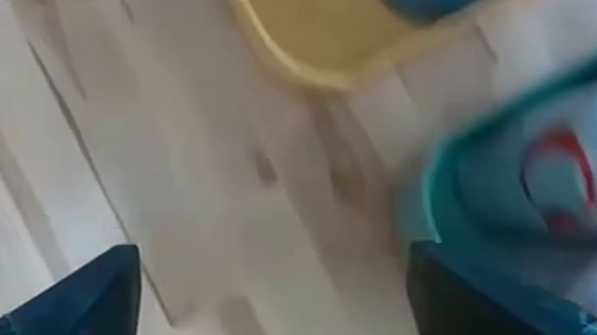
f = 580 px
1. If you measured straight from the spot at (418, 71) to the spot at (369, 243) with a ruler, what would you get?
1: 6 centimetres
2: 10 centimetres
2
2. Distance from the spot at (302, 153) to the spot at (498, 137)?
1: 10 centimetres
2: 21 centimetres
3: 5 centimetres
1
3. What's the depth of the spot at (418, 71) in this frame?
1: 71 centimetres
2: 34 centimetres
2
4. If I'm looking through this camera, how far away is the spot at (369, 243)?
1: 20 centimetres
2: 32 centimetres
2
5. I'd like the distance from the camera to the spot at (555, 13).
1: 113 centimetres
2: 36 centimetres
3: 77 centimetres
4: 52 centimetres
2
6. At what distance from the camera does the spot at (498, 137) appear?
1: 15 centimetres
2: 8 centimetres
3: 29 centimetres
3
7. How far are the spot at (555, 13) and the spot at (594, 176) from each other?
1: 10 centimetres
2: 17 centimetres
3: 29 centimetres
2
